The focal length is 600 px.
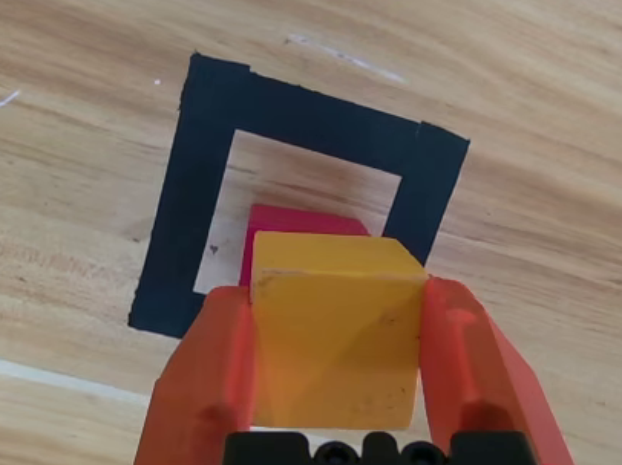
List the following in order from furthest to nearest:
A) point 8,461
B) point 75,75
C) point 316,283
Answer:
point 8,461 → point 75,75 → point 316,283

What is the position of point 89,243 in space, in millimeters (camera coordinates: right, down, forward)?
(-81, 4, 219)

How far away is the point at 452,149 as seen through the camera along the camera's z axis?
22.0cm

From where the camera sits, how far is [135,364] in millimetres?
230

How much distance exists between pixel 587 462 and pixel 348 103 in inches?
7.27

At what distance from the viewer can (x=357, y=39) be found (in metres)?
0.210

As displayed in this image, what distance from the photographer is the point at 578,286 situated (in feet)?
0.772

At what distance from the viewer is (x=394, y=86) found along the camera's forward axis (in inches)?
8.44

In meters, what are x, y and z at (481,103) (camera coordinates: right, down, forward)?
(0.061, -0.046, 0.217)

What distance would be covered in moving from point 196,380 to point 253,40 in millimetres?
136

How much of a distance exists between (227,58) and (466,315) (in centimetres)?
13.0

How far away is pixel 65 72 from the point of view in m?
0.206

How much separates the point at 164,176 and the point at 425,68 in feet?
0.327

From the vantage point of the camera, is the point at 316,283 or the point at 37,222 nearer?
the point at 316,283

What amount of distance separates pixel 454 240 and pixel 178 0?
0.129 meters

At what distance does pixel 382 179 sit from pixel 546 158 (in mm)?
62

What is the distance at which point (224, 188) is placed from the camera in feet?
0.716

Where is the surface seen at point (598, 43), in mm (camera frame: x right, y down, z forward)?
(102, -67, 215)

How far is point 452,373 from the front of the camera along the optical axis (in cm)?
11.2

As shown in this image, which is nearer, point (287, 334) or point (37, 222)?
point (287, 334)

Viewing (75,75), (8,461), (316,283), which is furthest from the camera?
(8,461)

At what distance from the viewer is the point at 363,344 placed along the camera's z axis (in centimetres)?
14.0

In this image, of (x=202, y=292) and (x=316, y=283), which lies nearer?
(x=316, y=283)
